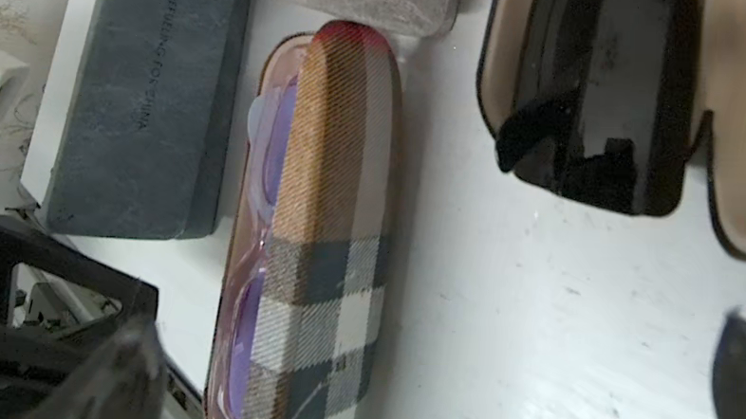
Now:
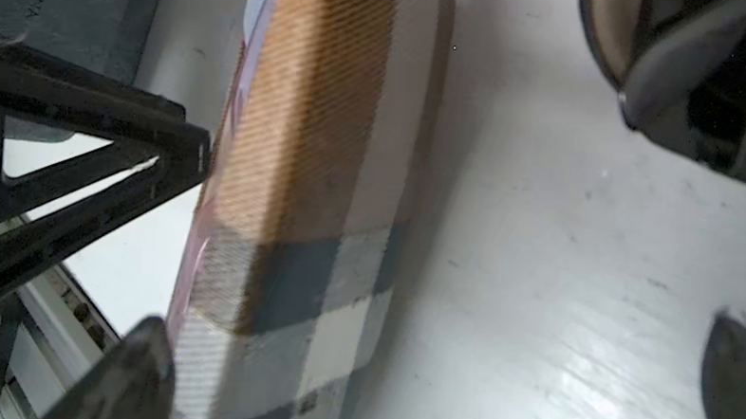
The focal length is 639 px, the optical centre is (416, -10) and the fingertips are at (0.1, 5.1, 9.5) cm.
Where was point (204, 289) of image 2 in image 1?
[271, 282]
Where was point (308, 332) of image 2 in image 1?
[337, 308]
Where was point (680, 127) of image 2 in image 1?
[534, 170]
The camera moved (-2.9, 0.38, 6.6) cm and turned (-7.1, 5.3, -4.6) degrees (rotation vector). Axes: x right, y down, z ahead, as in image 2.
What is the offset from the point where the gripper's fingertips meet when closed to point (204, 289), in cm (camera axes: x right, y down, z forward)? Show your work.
Same point in image 1: (271, 282)
Lens distortion: small, but non-square pixels can throw off triangulation
Estimated depth ~ 13.4 cm
Right of the camera ~ -4.4 cm
Down from the camera ~ 5.9 cm
From the fingertips = (right, down, depth) - fingertips = (-4.4, 5.9, 13.4) - (0.1, 5.1, 9.5) = (-4.5, 0.8, 3.9) cm
Between the fingers? no
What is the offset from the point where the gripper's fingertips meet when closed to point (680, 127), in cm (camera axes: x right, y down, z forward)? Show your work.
Same point in image 1: (534, 170)
Lens distortion: small
Without the rotation = (534, 170) rotated by (7.1, -5.3, 4.6) degrees = (460, 92)
Disparity in x = 460 - 680 = -220 px
Pixels from centre = 460 - 416 = 44 px
Depth = (focal length * move right - pixels from centre * move ahead) / disparity = (639 * (-2.9) - 44 * 6.6) / (-220) = (-1853.1 - 290.4) / (-220) = -2143.5 / (-220) = 9.7 cm
Right of the camera ~ 4.0 cm
Down from the camera ~ 1.9 cm
From the fingertips = (right, down, depth) - fingertips = (4.0, 1.9, 9.7) - (0.1, 5.1, 9.5) = (3.9, -3.2, 0.2) cm
Between the fingers? no
